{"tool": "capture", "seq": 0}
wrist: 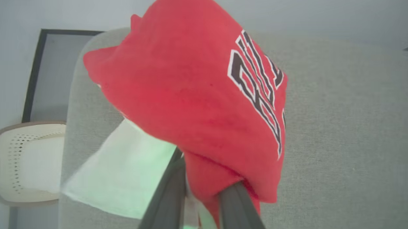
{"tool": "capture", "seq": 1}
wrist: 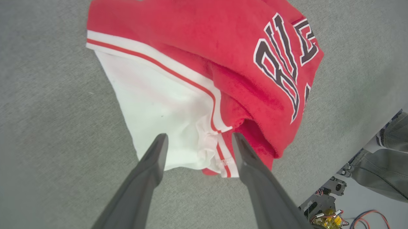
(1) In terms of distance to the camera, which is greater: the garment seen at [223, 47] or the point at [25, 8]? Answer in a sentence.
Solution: The point at [25, 8] is more distant.
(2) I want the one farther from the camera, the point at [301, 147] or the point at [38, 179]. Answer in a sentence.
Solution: I'd go with the point at [301, 147].
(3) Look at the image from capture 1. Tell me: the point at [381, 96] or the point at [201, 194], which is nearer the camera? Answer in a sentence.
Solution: The point at [201, 194] is the nearer one.
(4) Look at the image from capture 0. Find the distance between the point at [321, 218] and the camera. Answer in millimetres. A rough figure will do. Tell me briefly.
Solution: Estimated at 249 millimeters.
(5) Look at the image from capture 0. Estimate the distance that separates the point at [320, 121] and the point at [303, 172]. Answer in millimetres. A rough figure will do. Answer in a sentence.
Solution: That's roughly 90 millimeters.
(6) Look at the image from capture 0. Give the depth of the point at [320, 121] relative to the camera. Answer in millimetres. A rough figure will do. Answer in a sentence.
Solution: I'd say 272 millimeters.
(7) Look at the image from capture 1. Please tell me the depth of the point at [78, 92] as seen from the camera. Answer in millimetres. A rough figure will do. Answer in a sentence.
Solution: It's 161 millimeters away.
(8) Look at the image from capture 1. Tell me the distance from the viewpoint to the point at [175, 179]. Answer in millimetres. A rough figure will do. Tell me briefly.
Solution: Close to 186 millimeters.
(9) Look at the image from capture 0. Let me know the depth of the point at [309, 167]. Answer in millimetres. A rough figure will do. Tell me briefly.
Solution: Looks like 258 millimeters.
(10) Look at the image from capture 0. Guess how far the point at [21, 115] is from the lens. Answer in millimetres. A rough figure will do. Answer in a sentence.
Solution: The camera is 518 millimeters from the point at [21, 115].
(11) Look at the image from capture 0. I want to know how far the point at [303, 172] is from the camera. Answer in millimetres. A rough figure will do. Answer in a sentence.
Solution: That's 257 millimeters.
